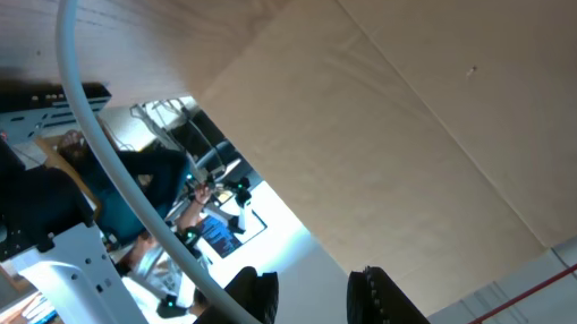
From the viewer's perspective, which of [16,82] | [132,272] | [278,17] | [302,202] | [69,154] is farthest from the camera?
[69,154]

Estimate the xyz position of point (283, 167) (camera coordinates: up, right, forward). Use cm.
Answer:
(-1.2, -0.9, 90.0)

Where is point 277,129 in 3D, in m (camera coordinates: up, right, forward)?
(0.077, -0.025, 0.883)

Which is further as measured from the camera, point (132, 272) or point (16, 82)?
point (132, 272)

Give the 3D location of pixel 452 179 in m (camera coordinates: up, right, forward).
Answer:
(-0.038, 0.359, 0.781)

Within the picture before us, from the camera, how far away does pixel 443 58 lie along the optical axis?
2.397 ft

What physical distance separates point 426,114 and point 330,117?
21.1cm

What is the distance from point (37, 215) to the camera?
0.359 m

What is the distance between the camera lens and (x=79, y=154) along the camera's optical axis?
75.74 inches

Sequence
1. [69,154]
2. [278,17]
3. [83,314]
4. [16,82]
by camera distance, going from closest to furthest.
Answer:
[83,314] < [16,82] < [278,17] < [69,154]

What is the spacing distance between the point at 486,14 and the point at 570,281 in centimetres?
270.5

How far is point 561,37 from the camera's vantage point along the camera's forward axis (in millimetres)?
656

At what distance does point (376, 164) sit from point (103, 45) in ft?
1.898

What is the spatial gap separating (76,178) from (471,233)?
5.788ft

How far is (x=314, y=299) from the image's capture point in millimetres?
3612

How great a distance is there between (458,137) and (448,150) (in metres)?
0.034

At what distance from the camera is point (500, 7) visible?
67.7cm

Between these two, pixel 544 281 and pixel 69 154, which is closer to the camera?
pixel 69 154

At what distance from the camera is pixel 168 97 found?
795mm

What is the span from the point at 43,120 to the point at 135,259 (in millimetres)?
1390

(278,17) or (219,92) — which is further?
(219,92)

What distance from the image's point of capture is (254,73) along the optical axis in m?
0.869

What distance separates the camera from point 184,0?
51.6 cm
